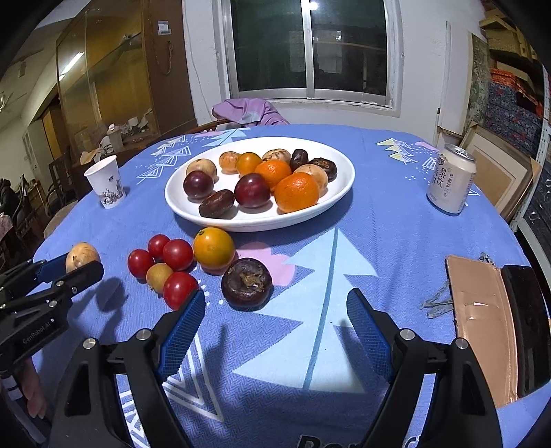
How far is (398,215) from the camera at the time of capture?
9.18 inches

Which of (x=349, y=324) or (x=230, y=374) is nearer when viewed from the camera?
(x=230, y=374)

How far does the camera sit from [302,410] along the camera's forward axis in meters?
0.099

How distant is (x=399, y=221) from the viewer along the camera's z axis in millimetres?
225

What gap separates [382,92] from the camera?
1.037 metres

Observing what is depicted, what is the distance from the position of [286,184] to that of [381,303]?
0.464ft

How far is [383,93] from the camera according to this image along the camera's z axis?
3.395ft

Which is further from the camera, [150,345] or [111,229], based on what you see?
[111,229]

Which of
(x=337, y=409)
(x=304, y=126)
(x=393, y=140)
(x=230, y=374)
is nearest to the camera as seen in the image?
(x=337, y=409)

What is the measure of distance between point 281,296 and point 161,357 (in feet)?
0.377

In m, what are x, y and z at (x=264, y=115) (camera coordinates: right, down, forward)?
(-0.063, -0.606, 0.951)

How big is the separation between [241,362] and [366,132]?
1.842 feet

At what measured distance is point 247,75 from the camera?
116.9cm

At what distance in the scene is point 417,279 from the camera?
0.534 feet

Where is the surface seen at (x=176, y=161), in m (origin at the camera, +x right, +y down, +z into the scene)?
(-0.227, -0.167, 0.421)

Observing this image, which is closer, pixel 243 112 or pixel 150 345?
pixel 150 345

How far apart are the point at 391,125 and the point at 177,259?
1.406m

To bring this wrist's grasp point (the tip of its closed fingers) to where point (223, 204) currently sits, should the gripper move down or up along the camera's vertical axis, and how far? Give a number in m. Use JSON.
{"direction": "up", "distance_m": 0.068}

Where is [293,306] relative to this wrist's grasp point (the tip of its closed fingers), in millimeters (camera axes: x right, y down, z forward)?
(12, 19, 30)

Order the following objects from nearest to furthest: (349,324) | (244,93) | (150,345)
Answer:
(150,345) → (349,324) → (244,93)

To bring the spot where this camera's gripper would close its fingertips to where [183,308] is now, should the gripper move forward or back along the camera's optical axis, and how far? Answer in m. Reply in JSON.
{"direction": "back", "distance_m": 0.038}

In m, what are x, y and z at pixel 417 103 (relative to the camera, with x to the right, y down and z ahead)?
(0.880, -0.821, 0.913)

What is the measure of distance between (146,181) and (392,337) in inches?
17.85

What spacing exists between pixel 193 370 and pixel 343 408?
106mm

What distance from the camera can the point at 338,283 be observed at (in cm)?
17.1

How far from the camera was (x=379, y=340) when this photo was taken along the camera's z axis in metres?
0.071

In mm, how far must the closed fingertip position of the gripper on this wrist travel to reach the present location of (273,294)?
42
